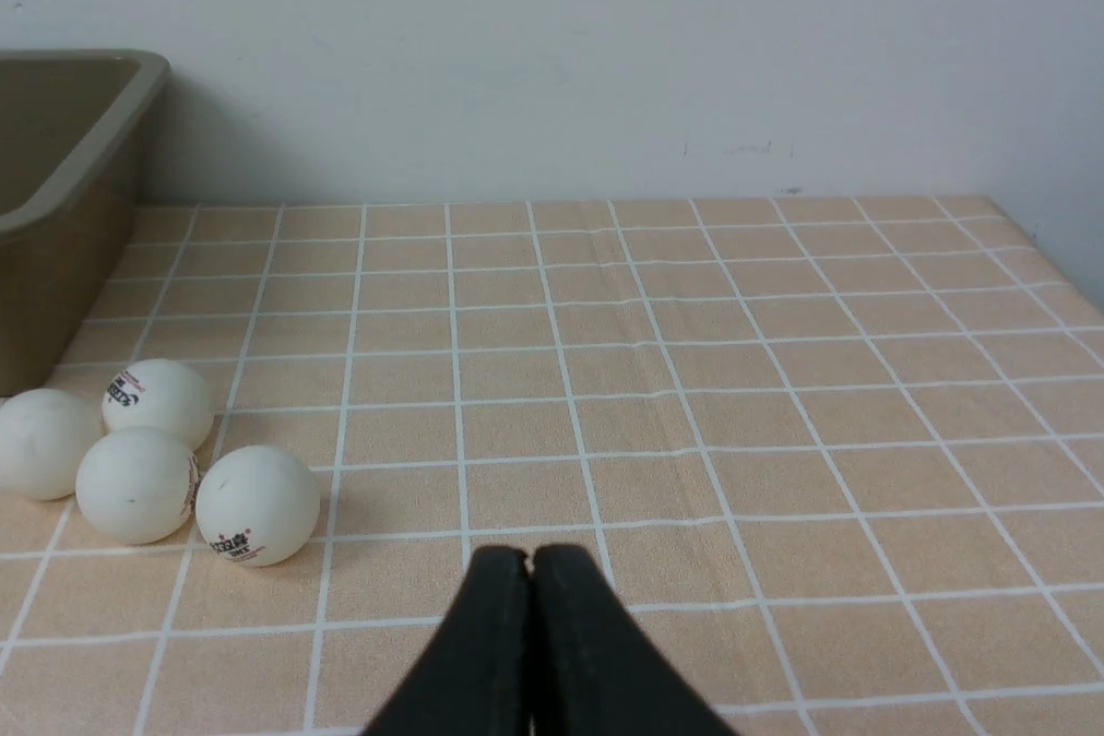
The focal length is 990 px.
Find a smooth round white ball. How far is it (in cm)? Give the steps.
Position in the image: (260, 493)
Edges: (214, 549), (301, 462)
Span in pixels = sqrt((301 - 214)^2 + (549 - 462)^2) = 123 px
Physical span ≈ 3.9 cm
Depth = focal length * physical span / span in pixels = 990 * 3.9 / 123 = 31.4 cm
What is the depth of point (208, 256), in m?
0.530
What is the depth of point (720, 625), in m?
0.318
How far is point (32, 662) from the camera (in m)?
0.306
